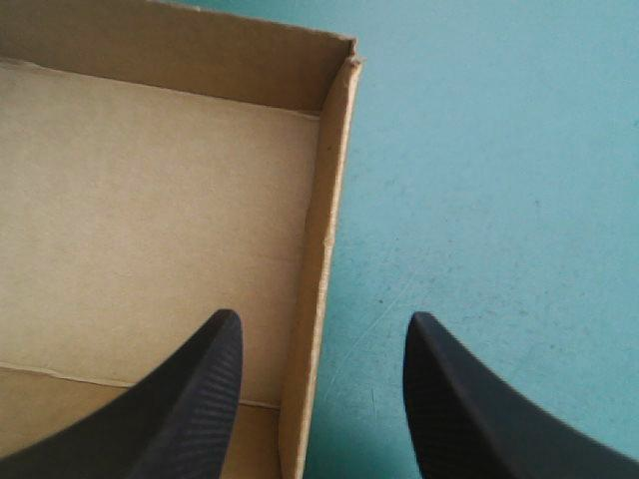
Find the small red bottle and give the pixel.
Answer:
not in view
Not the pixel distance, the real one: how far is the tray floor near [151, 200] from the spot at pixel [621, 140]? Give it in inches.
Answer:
approximately 11.6 inches
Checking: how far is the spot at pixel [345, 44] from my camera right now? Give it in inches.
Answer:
approximately 8.4 inches
